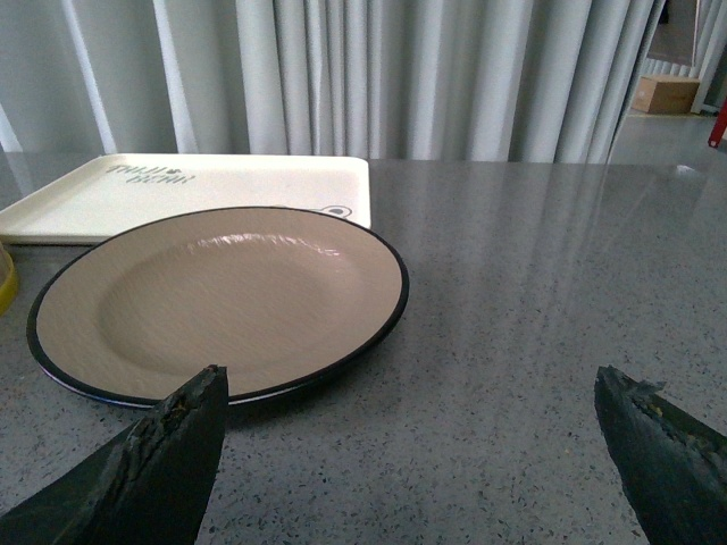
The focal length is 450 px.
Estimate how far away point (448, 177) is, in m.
0.638
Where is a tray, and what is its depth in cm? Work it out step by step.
Pixel: (122, 192)
Edges: (15, 204), (368, 183)
Size in pixels = √((368 − 15)² + (204 − 183)²) = 354 px
Physical size ≈ 39.8 cm
Depth = focal length × physical size / size in pixels = 450 × 39.8 / 354 = 50.6 cm
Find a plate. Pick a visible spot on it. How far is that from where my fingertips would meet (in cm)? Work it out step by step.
Where the fingertips would meet: at (399, 379), depth ≈ 10.0 cm
Plate: at (270, 294), depth ≈ 32.5 cm
Forward = object depth − fingertip depth = 32.5 − 10.0 = 22.5 cm
Right of the fingertips ≈ -7.5 cm
Down from the fingertips ≈ -1.1 cm
Total distance = √(forward² + right² + down²) = √(22.5² + (-7.5)² + (-1.1)²) = 23.7 cm
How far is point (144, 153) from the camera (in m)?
0.719
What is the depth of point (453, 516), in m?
0.204
